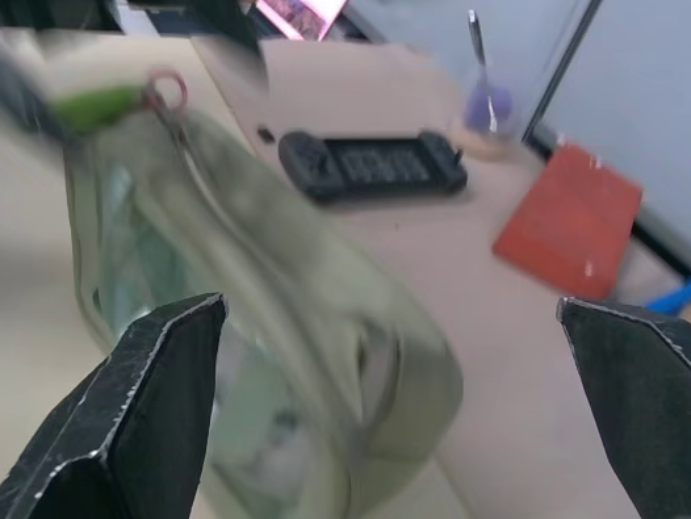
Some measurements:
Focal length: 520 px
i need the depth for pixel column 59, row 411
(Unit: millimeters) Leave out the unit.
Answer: 63
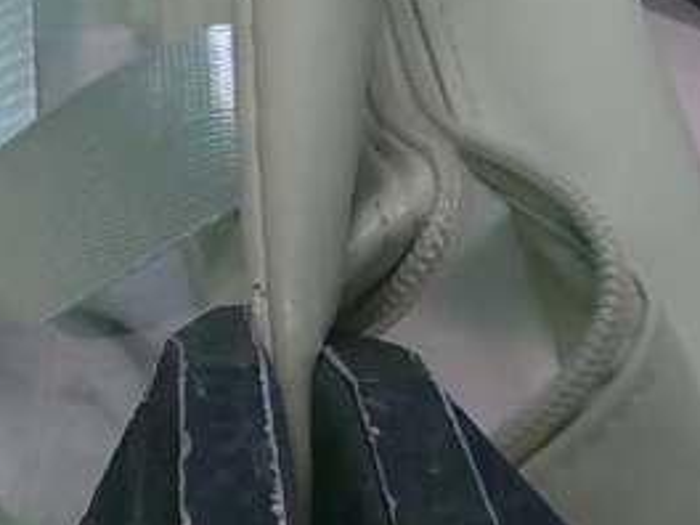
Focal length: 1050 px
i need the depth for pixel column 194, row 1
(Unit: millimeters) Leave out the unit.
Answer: 115
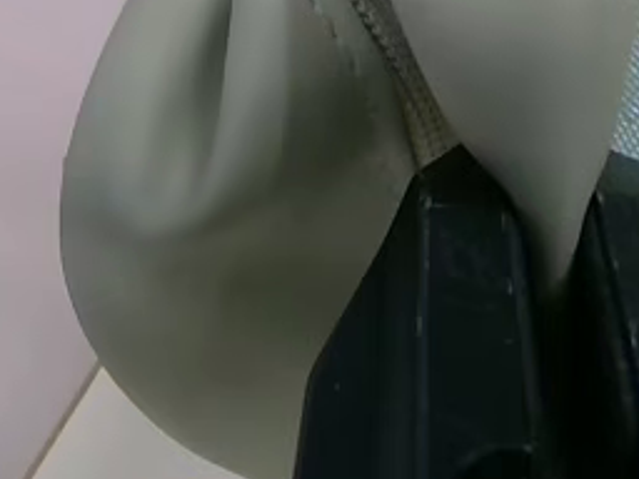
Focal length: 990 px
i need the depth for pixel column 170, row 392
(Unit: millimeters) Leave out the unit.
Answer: 117
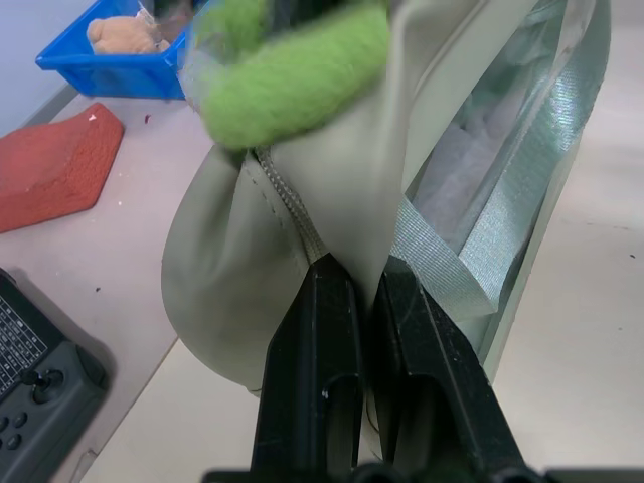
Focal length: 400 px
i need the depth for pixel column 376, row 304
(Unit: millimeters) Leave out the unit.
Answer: 74
